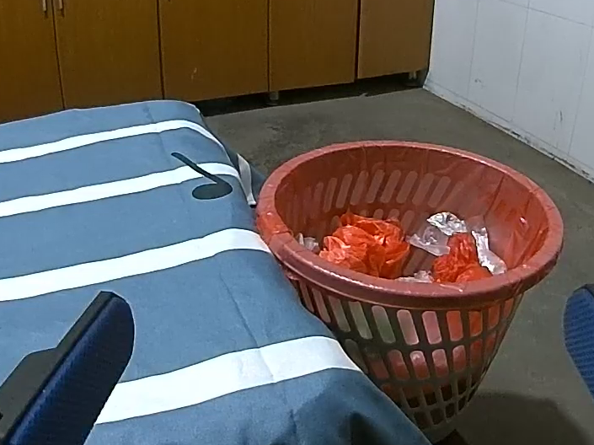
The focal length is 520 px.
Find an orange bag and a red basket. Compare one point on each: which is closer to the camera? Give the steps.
Orange bag: at (457, 267), depth ≈ 48.2 cm
Red basket: at (428, 343), depth ≈ 39.3 cm
Compare the depths: 39.3 < 48.2
Closer: red basket
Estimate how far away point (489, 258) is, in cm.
53.1
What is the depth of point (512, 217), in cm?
52.9
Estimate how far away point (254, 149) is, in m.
1.716
